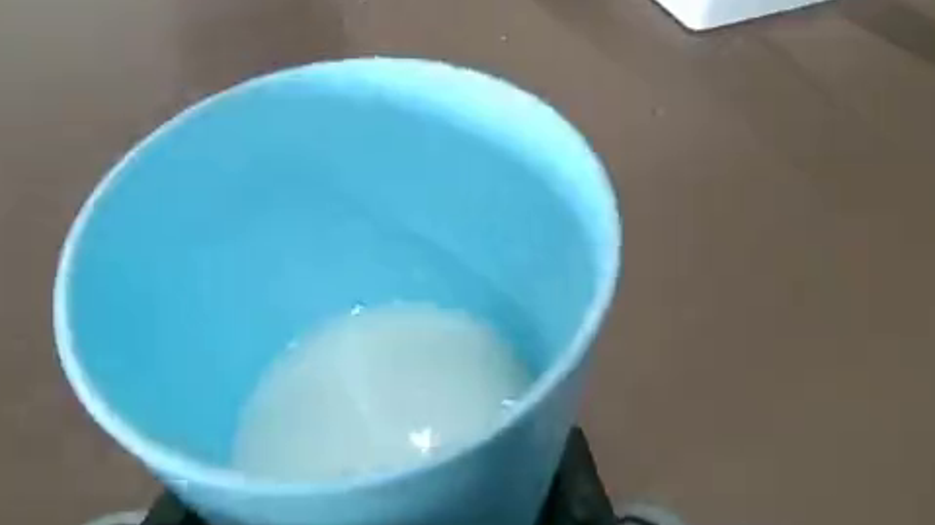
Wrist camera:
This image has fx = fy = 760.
<question>The blue ceramic cup at 381,498 is how far from the camera? Answer in a sentence.</question>
<answer>The blue ceramic cup at 381,498 sits 8.0 cm from the camera.</answer>
